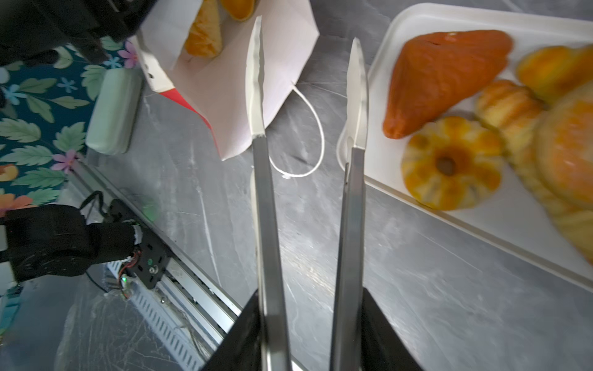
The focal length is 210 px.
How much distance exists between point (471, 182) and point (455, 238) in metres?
0.071

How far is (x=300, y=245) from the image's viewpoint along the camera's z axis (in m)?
0.287

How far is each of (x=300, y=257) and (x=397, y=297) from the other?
12.4 centimetres

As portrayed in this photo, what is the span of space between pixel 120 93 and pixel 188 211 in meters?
0.292

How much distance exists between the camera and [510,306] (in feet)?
0.668

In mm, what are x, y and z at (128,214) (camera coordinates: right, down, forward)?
(-357, 65, 407)

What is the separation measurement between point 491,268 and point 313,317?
8.09 inches

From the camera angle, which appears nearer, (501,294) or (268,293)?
(268,293)

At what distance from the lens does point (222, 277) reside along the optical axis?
0.325 meters

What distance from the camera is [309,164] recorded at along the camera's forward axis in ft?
0.982

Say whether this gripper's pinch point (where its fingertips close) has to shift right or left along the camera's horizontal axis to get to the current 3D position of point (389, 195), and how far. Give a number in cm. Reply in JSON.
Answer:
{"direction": "right", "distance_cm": 9.3}

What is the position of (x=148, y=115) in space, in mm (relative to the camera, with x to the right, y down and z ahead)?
(-348, -129, 445)

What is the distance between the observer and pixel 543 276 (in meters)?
0.198

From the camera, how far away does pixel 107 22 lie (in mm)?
160

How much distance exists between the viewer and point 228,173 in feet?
1.143

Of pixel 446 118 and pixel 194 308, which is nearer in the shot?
pixel 446 118

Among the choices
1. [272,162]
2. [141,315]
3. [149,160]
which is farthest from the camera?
[149,160]

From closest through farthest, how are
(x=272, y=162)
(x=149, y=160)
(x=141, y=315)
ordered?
1. (x=272, y=162)
2. (x=141, y=315)
3. (x=149, y=160)

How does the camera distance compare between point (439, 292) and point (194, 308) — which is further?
point (194, 308)

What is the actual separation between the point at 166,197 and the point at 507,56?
1.770ft

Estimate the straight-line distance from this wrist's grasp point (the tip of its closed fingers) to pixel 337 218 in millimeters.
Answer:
184

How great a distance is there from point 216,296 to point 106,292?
262mm

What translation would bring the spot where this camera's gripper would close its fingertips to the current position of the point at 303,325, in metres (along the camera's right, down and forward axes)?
(-0.008, 0.128, 0.177)

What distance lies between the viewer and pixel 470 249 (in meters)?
0.221

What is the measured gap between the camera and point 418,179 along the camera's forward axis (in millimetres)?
204

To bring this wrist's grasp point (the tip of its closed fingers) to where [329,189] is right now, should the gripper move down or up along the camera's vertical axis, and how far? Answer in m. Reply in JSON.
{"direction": "up", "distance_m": 0.038}

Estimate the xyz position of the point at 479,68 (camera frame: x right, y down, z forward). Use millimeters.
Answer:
(166, -103, 206)
